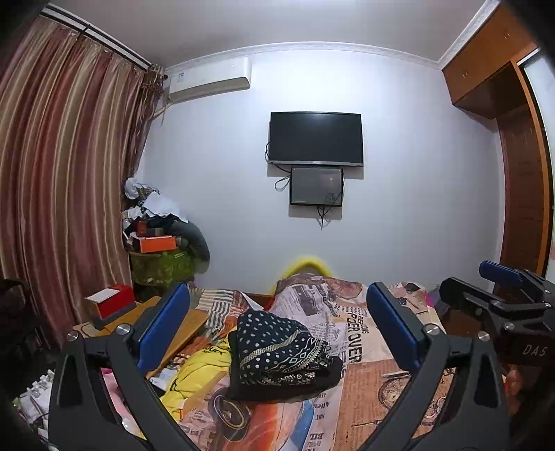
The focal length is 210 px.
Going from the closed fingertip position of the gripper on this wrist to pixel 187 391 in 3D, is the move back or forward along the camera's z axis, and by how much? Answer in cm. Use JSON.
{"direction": "forward", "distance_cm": 23.1}

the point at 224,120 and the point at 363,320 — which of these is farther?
the point at 224,120

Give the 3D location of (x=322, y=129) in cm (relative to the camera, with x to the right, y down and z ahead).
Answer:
(34.0, -72.7, 150.3)

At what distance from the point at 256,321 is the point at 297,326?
140 mm

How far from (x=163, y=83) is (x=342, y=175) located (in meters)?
2.126

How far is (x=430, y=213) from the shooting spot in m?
1.487

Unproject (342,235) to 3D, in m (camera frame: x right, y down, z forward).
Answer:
(0.512, 0.089, 1.625)

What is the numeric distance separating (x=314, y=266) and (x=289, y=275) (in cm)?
21.4

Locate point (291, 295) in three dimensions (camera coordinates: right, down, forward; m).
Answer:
(0.054, 0.286, 0.825)

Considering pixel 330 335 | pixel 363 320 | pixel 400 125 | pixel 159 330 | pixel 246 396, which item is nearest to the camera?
pixel 159 330

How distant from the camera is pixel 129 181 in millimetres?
1570

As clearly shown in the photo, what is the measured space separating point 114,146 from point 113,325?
4.933ft

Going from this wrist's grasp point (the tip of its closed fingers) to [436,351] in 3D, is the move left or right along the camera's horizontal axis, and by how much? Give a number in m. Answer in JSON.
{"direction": "right", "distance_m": 0.058}

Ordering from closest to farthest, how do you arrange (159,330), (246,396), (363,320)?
(159,330) < (246,396) < (363,320)

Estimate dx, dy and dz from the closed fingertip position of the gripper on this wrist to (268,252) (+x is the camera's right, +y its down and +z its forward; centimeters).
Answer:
(-7.5, 19.5, 159.3)

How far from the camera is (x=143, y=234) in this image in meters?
1.362

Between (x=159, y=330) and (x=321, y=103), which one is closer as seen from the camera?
(x=159, y=330)

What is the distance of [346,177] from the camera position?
1578 mm

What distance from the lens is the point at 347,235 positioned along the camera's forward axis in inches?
63.72

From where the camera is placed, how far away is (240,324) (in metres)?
0.495

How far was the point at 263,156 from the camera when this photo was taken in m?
1.663

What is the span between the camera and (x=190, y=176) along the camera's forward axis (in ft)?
5.799

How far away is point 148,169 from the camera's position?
1834 millimetres

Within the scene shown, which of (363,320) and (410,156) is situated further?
(410,156)

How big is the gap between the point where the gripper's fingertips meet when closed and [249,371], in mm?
358

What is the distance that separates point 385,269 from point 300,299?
1141 millimetres

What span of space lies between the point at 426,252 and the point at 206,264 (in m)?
1.965
